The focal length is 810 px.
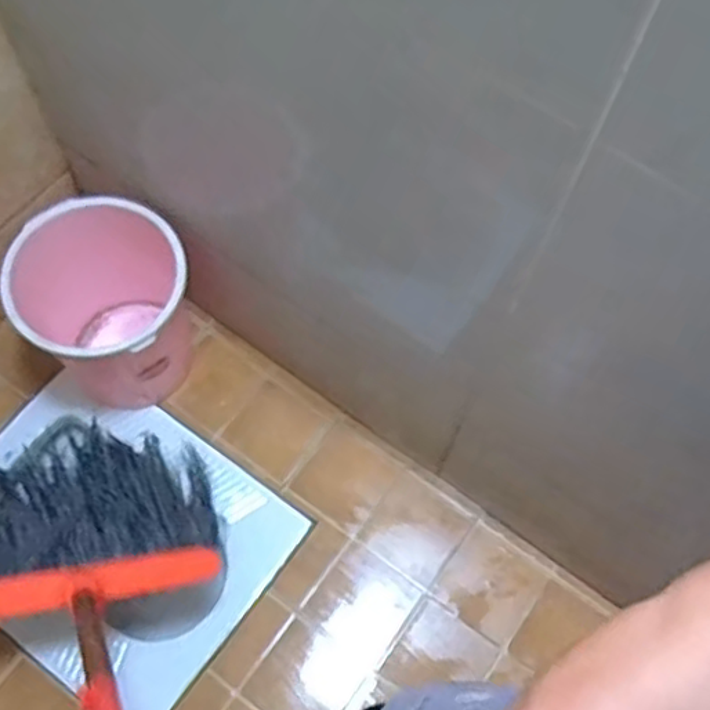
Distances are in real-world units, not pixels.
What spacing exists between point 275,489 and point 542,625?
48.7cm

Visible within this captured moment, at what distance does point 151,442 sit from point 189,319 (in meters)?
0.25

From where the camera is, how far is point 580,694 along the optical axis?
357 mm

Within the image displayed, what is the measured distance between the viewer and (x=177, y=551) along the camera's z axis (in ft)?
3.56

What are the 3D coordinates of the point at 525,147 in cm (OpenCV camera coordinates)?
(14.0, -17.0, 66.5)

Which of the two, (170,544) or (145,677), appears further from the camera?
(145,677)

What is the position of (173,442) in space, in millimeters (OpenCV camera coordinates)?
(-296, 143, 1328)

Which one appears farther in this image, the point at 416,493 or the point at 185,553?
the point at 416,493

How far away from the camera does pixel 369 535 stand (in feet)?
4.46

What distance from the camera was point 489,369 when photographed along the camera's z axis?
98.6cm

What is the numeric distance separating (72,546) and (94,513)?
0.09 meters

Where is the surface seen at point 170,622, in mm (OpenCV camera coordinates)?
(-297, 430, 1303)

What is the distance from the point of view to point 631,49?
54.5 cm

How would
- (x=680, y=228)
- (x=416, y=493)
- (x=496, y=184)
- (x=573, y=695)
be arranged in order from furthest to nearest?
(x=416, y=493) → (x=496, y=184) → (x=680, y=228) → (x=573, y=695)

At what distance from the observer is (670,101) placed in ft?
1.83

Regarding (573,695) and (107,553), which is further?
(107,553)

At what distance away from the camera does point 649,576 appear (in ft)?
3.68

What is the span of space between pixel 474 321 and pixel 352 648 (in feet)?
2.09

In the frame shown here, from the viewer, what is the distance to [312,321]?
1.18 meters

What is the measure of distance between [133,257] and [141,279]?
0.04m

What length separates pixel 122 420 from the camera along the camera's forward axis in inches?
54.29

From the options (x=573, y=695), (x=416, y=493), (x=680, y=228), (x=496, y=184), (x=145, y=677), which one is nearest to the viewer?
(x=573, y=695)

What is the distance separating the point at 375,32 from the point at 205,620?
952 millimetres
